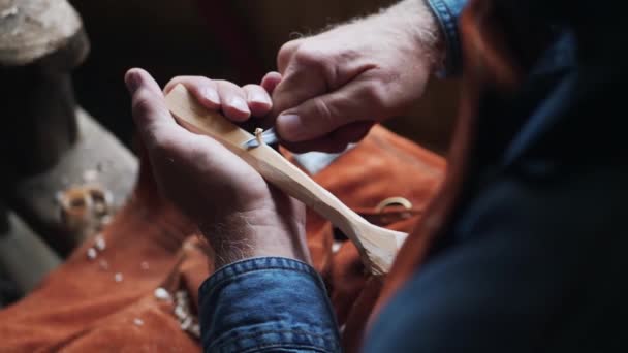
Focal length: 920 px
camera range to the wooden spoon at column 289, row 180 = 0.597 m.
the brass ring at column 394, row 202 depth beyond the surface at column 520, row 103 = 0.305 m.
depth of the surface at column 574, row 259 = 0.396 m.
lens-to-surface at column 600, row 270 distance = 0.398 m.
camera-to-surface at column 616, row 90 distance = 0.382 m.
